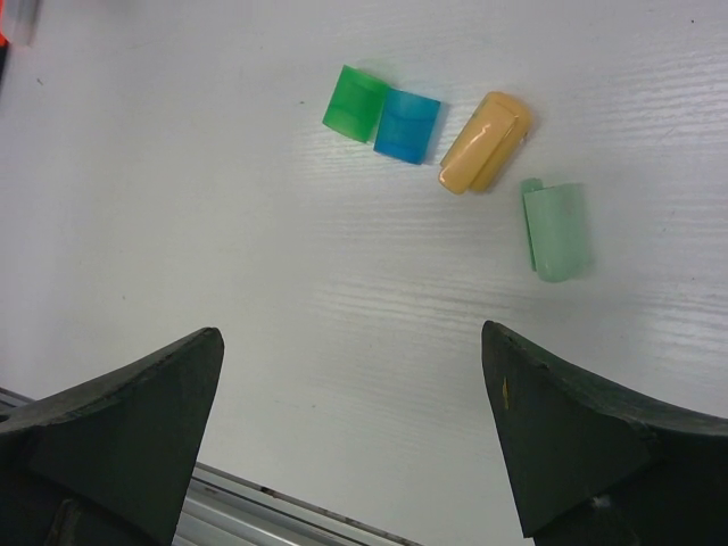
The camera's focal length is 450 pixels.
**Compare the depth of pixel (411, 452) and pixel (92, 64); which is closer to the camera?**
pixel (411, 452)

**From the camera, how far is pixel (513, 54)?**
190 millimeters

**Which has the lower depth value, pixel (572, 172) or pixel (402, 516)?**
pixel (572, 172)

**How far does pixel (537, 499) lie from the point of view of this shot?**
101 millimeters

